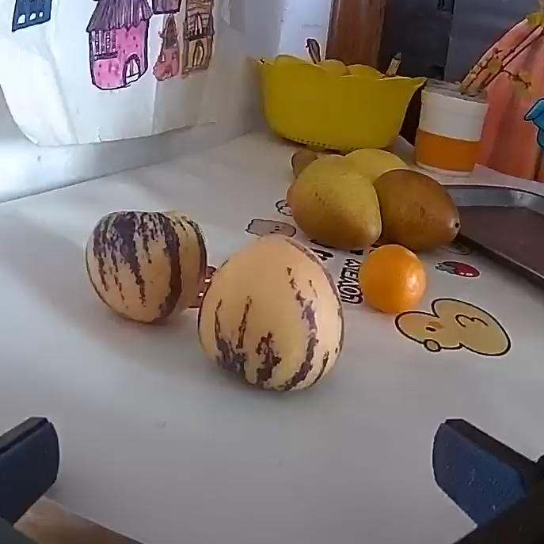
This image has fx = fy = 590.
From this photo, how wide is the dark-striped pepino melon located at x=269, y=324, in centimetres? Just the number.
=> 5
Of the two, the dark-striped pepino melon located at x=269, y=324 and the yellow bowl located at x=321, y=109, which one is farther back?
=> yellow bowl
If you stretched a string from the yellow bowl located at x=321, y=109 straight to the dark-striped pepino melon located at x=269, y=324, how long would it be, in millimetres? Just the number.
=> 486
